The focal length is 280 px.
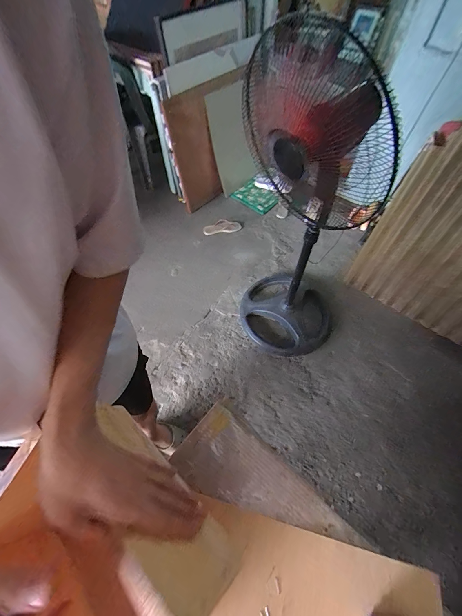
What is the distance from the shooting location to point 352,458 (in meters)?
1.143

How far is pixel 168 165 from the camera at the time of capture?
181.2 cm

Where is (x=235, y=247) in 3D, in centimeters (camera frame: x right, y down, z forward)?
(2.8, -39.5, 178.0)

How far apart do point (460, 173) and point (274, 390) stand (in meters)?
1.219

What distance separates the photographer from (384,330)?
1.474m

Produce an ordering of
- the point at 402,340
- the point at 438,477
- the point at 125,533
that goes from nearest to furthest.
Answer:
the point at 125,533
the point at 438,477
the point at 402,340

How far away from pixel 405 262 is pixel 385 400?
756 millimetres

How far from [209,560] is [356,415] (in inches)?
45.16

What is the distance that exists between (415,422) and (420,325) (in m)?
0.531

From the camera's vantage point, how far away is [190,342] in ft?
4.608

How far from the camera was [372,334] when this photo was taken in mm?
1465

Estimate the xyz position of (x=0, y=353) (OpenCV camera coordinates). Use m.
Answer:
(-0.198, 0.039, 0.236)

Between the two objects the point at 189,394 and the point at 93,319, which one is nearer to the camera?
the point at 93,319

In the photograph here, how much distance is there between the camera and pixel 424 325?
147.1 cm

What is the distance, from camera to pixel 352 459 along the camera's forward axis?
3.747ft

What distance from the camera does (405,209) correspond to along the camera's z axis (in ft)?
4.876

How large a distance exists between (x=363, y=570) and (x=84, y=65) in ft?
2.049

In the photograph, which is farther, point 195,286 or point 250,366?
point 195,286

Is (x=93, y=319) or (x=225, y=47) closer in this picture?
(x=93, y=319)

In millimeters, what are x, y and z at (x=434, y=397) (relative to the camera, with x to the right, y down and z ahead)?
(934, 409, 1262)

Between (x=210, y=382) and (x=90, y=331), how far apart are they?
1.052 meters

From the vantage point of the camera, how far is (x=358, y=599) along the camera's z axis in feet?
1.224

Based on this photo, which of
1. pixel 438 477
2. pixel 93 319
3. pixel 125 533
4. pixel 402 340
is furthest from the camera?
pixel 402 340
